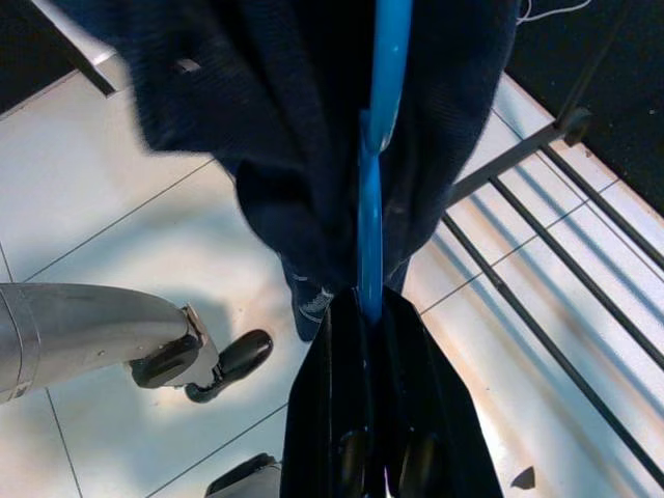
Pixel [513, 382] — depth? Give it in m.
0.729
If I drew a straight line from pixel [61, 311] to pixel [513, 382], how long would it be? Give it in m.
0.688
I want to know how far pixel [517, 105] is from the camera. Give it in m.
0.891
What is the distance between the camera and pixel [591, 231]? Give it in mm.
790
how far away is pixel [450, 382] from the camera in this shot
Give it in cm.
7.4
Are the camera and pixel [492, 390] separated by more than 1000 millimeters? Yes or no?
no
